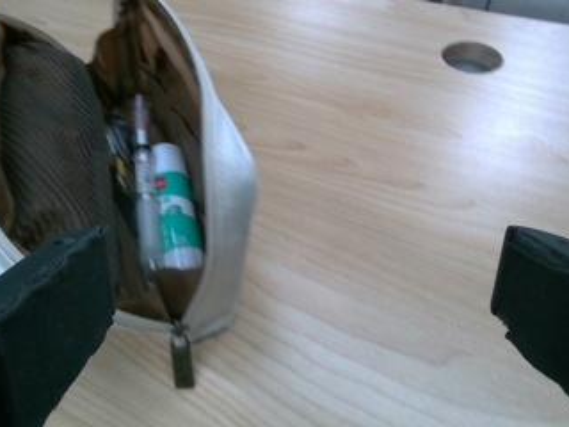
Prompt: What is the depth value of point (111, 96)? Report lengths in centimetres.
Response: about 28.4 cm

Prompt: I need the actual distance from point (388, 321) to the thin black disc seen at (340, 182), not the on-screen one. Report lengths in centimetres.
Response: I don't see any thin black disc in this image.

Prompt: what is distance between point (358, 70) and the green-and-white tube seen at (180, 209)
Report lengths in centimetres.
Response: about 21.1 cm

